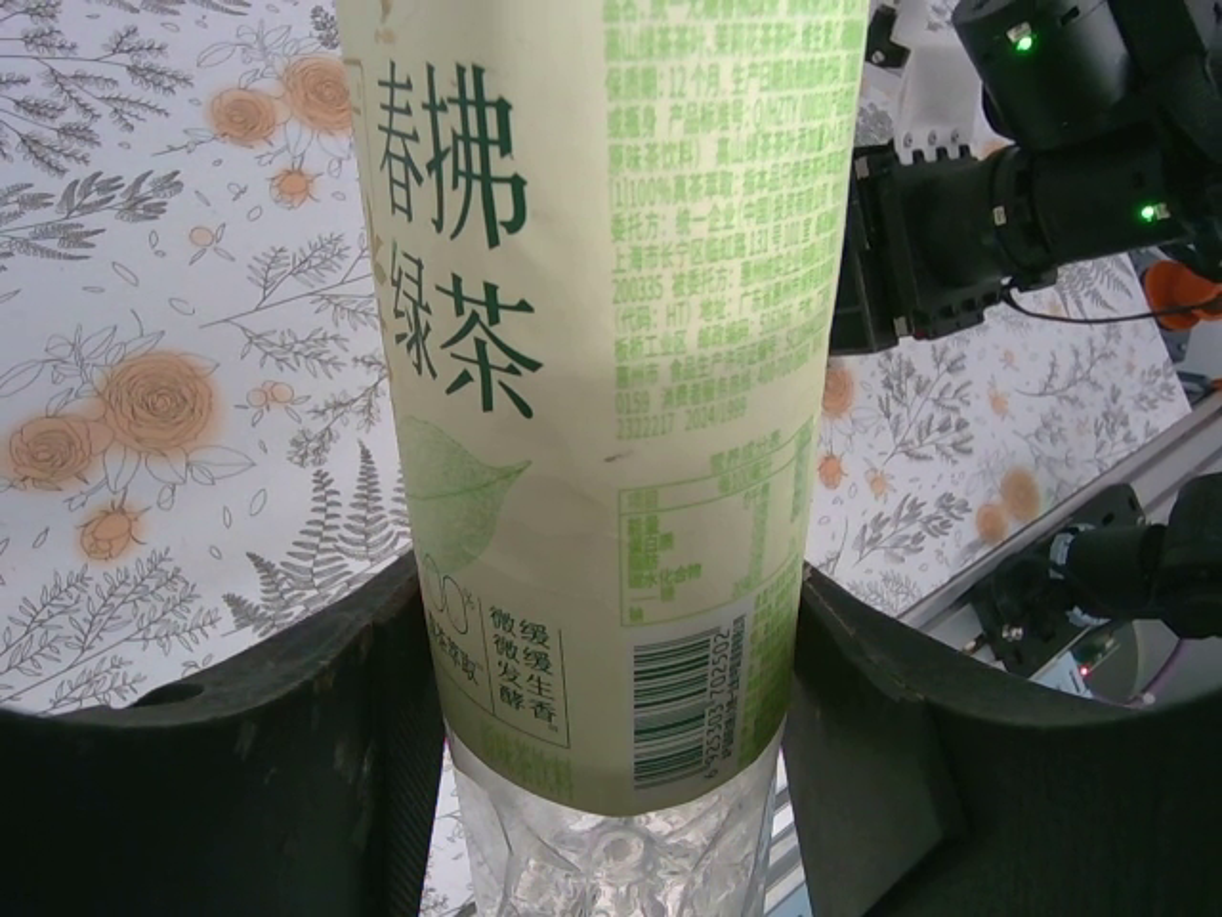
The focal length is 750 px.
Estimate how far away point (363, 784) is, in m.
0.093
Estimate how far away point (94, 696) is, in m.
0.285
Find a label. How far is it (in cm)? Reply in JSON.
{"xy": [604, 186], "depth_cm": 5.9}
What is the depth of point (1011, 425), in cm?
54.0
